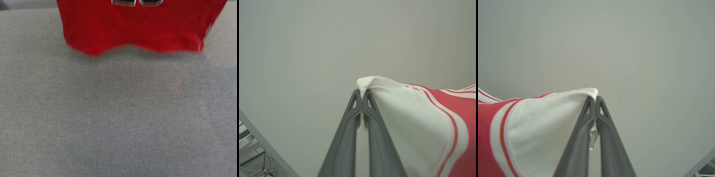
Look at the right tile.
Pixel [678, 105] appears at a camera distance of 36.3 cm.
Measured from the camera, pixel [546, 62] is 37.2 cm away.
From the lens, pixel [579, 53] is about 35.2 cm away.
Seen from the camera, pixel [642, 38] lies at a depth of 33.2 cm.
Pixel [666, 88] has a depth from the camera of 35.5 cm.
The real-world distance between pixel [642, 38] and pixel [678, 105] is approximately 22.3 cm.
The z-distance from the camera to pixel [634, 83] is 35.9 cm.
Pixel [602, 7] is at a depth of 32.9 cm.
